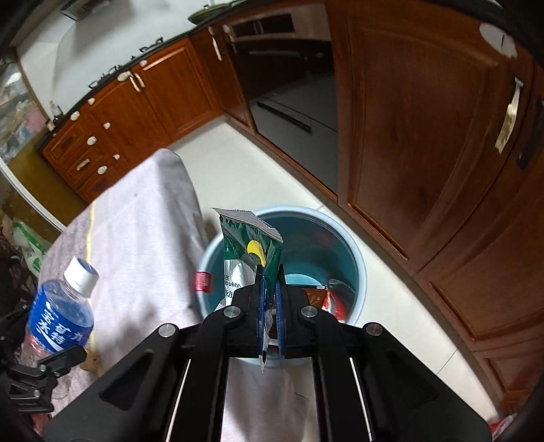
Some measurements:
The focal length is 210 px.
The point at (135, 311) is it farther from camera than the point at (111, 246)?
No.
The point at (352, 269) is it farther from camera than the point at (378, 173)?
No.
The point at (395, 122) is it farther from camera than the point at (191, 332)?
Yes.
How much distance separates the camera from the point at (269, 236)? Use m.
0.120 m.
